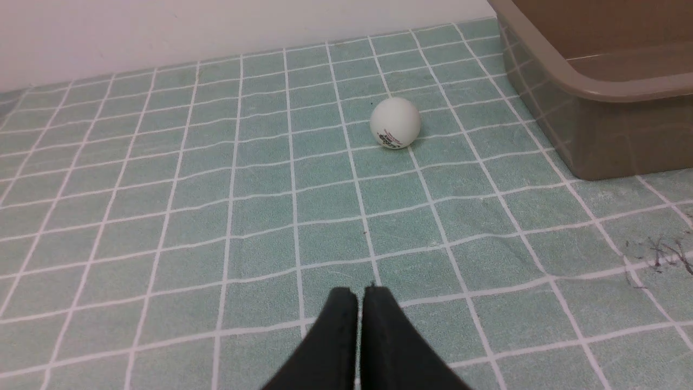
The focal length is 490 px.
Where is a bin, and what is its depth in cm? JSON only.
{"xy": [595, 89], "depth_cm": 24.6}
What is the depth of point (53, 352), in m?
0.255
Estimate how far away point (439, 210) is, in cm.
30.8
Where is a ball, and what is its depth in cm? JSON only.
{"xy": [395, 123], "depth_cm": 35.1}
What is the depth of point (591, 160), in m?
0.298
